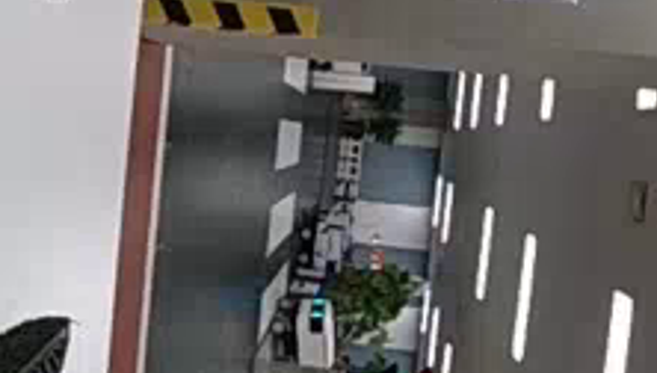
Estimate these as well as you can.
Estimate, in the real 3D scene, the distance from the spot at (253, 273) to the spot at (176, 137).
Approx. 2.87 m.
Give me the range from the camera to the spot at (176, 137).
Approx. 3.58 m.
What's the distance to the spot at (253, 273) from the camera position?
Approx. 6.22 m.
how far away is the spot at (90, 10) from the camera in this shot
Approx. 0.51 m.
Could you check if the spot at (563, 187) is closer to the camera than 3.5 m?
No.
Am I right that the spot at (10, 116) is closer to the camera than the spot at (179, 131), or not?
Yes.
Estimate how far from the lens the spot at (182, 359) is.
Approx. 4.19 m.
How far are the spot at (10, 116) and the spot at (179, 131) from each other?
Approx. 3.30 m.
